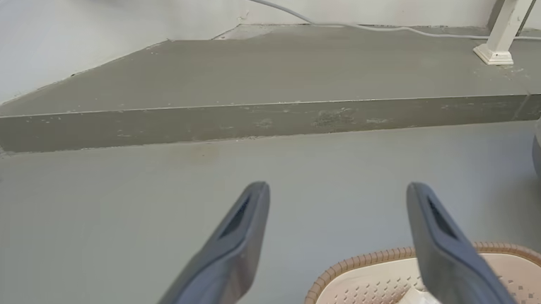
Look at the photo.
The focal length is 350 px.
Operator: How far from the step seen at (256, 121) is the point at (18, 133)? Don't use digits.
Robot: Three hundred sixty-nine millimetres.
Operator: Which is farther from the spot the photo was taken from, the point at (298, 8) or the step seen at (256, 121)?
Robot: The point at (298, 8).
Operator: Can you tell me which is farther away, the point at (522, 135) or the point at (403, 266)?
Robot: The point at (522, 135).
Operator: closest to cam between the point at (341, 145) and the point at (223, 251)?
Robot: The point at (223, 251).
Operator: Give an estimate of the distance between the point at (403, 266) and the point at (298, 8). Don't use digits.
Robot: Six hundred fifty-two millimetres.
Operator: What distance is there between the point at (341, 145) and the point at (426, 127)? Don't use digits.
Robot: One hundred eighty-nine millimetres.
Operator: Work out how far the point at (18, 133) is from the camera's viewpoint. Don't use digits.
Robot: Five hundred ninety-six millimetres.
